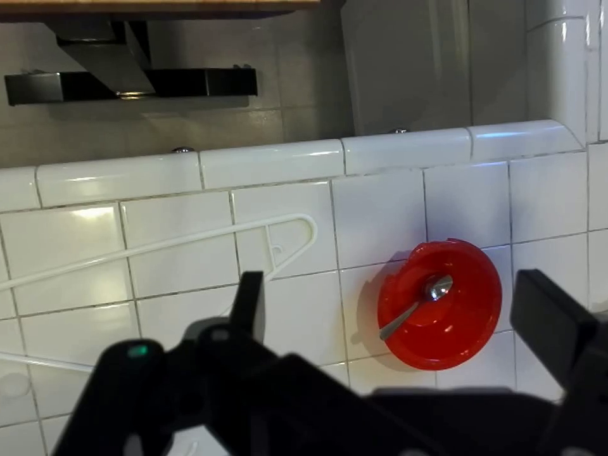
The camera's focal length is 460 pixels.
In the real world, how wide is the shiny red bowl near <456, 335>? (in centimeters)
15.2 centimeters

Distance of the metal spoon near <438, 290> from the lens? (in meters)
0.541 meters

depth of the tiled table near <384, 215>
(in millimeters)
523 millimeters

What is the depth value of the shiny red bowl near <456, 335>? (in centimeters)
53.9 centimeters

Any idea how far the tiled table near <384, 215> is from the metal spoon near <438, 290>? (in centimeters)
11.1 centimeters

